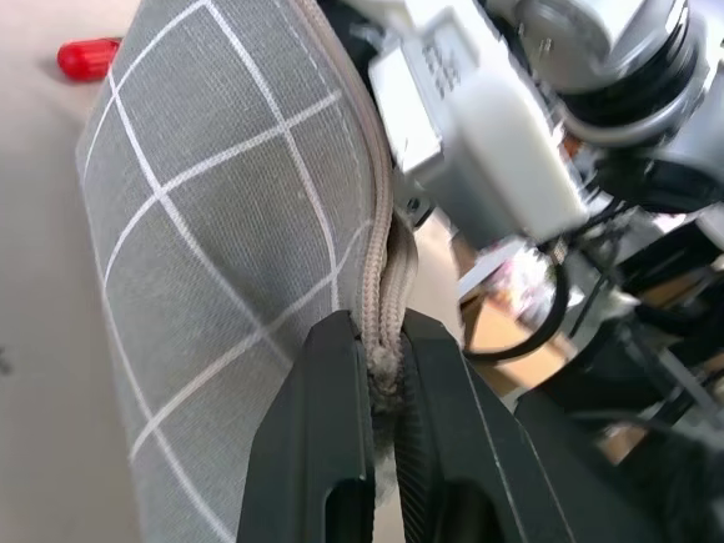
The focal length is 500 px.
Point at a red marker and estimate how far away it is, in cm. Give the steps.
Location: (88, 60)
Edges: (89, 40), (89, 80)
Span in the image = 80 − 40 = 40 px
Actual span ≈ 1.9 cm
Depth = focal length × actual span / span in the image = 500 × 1.9 / 40 = 23.8 cm
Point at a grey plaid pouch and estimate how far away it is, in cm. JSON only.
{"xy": [226, 236], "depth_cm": 10.9}
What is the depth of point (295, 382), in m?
0.07
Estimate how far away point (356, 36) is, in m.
0.11
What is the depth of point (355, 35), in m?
0.11
